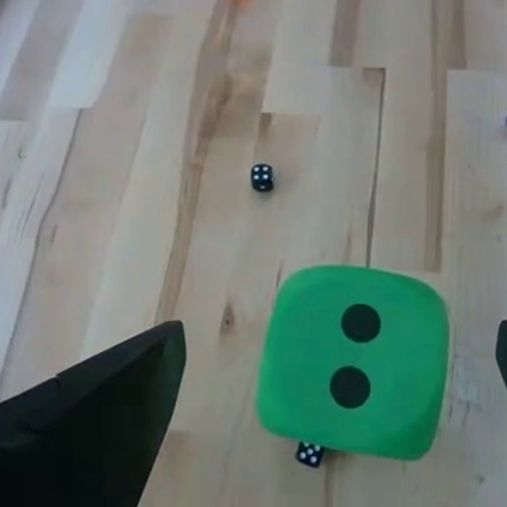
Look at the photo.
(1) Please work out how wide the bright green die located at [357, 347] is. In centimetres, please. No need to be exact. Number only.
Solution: 8
